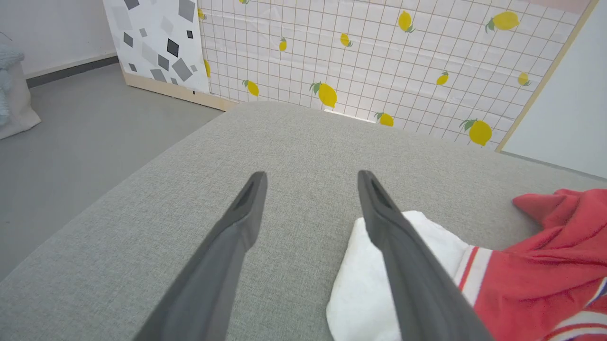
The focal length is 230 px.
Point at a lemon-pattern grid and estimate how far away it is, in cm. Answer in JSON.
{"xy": [427, 67], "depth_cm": 77.0}
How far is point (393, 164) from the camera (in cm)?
31.5
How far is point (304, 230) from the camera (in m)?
0.219
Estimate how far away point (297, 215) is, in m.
0.232
